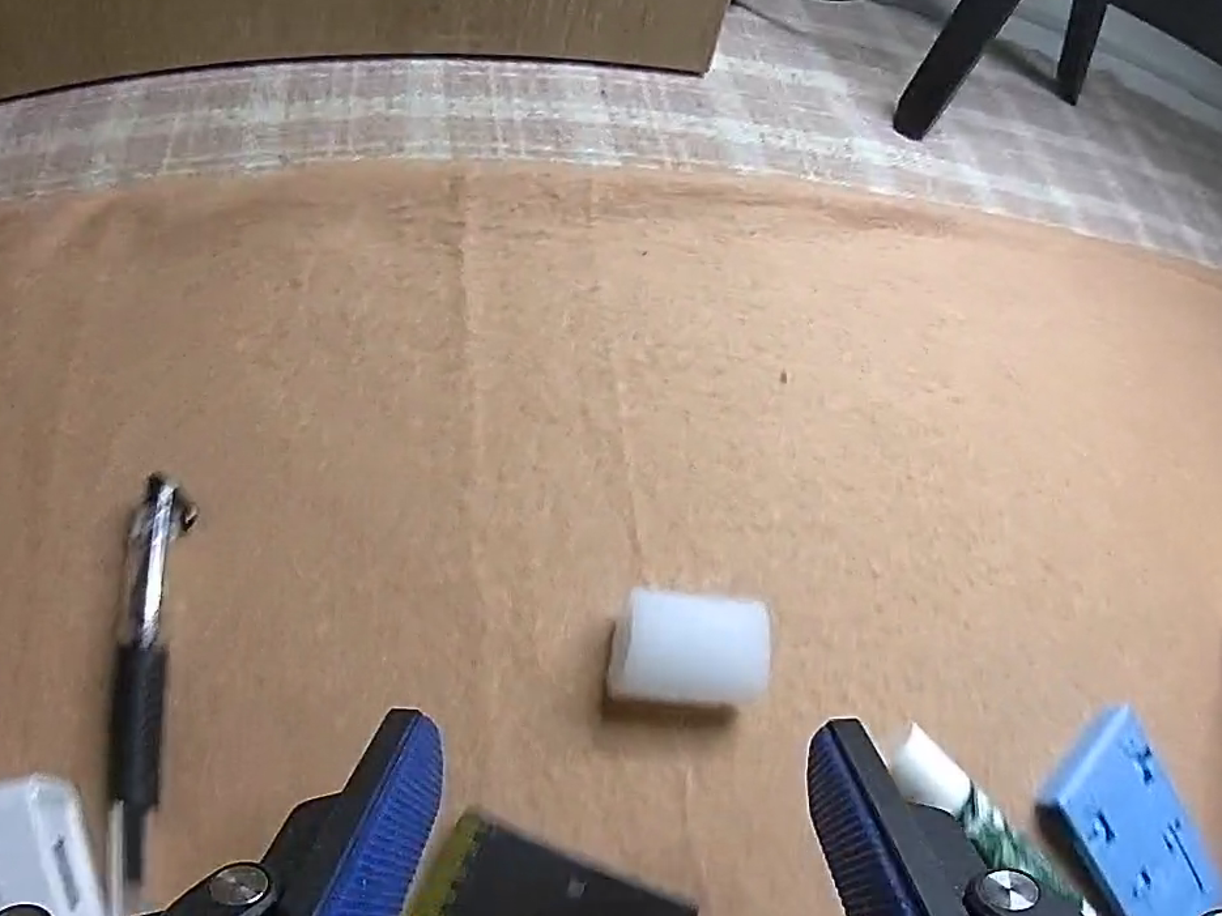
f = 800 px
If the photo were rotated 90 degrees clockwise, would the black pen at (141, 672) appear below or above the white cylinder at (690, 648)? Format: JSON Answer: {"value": "above"}
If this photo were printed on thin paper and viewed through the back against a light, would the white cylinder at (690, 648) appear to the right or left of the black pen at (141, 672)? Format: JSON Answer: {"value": "left"}
